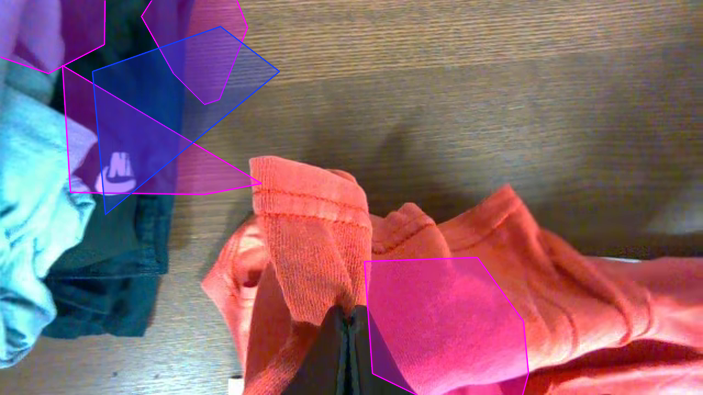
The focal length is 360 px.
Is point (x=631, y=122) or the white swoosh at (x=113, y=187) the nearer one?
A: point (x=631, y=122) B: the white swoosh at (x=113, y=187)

B

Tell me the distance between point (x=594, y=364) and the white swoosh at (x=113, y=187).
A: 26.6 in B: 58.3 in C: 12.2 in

C

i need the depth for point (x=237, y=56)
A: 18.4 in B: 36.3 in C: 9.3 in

C

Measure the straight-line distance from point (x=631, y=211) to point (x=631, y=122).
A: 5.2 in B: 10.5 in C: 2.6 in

C

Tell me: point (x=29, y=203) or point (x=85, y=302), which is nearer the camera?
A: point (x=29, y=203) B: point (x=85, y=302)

A

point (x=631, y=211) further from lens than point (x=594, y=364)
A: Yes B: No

A

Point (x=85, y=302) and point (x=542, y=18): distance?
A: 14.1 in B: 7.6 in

A

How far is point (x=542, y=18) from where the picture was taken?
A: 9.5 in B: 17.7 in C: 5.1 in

A

